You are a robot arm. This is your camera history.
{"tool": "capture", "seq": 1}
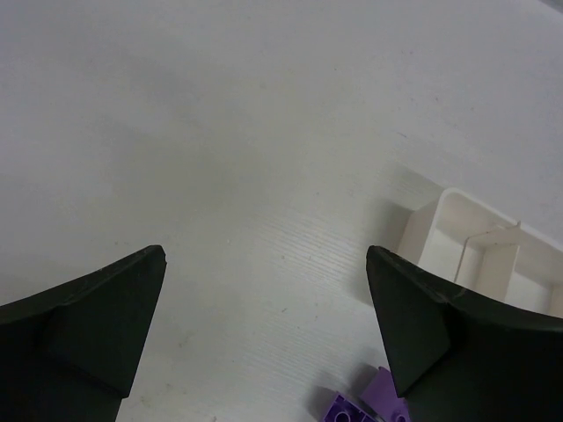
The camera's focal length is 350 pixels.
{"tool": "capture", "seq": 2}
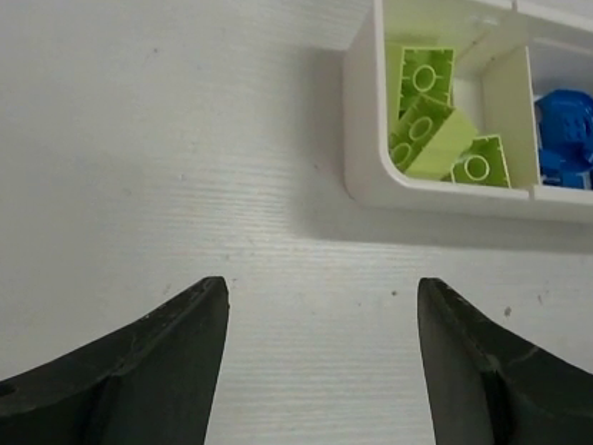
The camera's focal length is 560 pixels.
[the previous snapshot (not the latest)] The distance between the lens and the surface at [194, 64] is 0.320 m.
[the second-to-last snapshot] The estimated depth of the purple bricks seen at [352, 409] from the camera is 0.269 m.
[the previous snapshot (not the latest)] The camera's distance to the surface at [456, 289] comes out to 0.094 m.
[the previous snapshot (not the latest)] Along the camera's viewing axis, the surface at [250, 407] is 0.273 m out.
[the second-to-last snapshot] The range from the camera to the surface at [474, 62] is 0.394 m.
